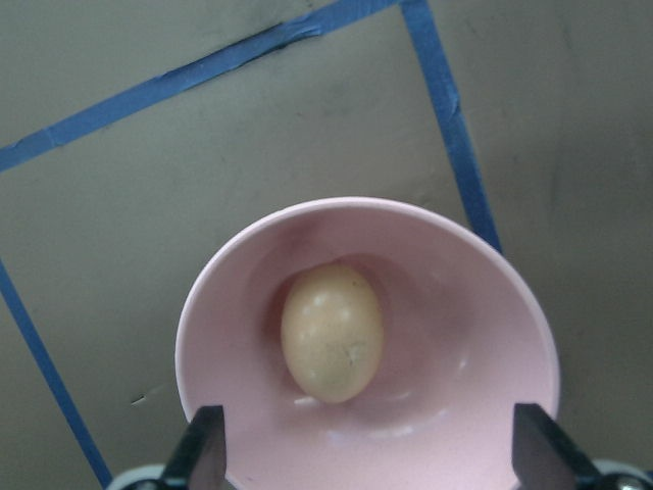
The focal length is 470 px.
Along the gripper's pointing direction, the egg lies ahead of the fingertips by 0.03 meters.
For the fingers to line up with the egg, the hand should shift 0.01 meters to the left.
